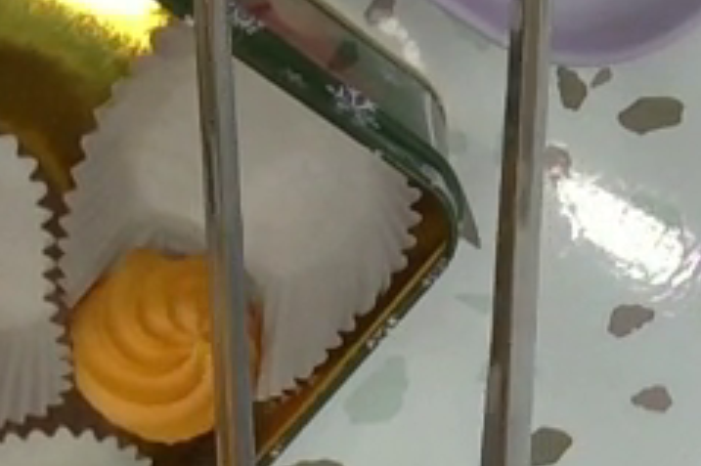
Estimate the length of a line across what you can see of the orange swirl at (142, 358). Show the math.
Physical size ≈ 3.9 cm
Edge pixels: (142, 250), (142, 438)
Size in pixels = 438 - 250 = 188 px
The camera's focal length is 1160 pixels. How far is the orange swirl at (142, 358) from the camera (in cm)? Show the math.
Depth = focal length × physical size / size in pixels = 1160 × 3.9 / 188 = 24.1 cm
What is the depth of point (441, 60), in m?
0.243
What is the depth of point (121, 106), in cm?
20.7
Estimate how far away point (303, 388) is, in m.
0.240
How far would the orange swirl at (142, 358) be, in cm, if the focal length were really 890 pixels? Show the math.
Depth = focal length × physical size / size in pixels = 890 × 3.9 / 188 = 18.5 cm
